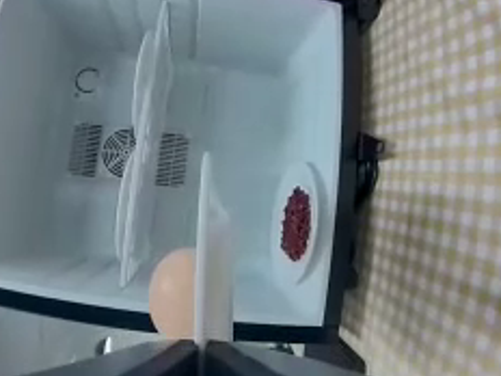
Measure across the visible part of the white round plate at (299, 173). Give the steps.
True span ≈ 14.6 cm
Opposite edges: (295, 165), (295, 282)
Apparent span = 282 - 165 = 117 px
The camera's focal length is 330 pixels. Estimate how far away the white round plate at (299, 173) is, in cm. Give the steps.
Distance = focal length × true span / apparent span = 330 × 14.6 / 117 = 41.2 cm
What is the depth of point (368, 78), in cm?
37.5
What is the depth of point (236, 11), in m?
0.39
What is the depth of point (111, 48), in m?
0.51
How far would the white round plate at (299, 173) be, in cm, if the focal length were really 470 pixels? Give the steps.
Distance = focal length × true span / apparent span = 470 × 14.6 / 117 = 58.6 cm
